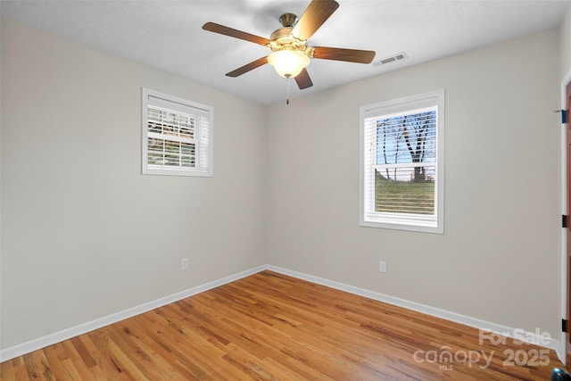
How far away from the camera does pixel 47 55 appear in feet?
7.39

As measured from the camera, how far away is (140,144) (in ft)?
9.37

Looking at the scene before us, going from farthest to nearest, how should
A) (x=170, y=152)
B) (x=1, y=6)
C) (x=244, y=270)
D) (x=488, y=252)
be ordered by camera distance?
1. (x=244, y=270)
2. (x=170, y=152)
3. (x=488, y=252)
4. (x=1, y=6)

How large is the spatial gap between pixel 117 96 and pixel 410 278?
367 centimetres

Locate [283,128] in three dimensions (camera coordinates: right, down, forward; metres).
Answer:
(-0.04, -0.98, 4.14)

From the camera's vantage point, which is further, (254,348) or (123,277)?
(123,277)

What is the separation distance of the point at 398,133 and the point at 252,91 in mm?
2020

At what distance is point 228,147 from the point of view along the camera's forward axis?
12.4ft

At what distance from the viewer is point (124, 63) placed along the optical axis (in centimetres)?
271

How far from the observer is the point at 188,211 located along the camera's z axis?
3311mm

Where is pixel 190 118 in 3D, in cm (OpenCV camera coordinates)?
(-121, -92, 336)

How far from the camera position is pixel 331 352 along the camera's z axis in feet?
7.04

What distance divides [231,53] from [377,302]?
10.4ft

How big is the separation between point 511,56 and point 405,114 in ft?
3.24

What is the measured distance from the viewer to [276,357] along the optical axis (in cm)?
209

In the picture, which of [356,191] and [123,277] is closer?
[123,277]

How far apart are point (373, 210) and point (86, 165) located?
3125 millimetres

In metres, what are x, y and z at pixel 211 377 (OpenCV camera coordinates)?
(-0.53, 1.33, 1.87)

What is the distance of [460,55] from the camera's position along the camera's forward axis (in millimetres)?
2602

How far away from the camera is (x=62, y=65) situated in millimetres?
2334

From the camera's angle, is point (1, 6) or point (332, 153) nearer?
point (1, 6)

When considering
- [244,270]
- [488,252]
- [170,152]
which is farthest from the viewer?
[244,270]

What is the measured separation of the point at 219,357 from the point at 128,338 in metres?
0.91
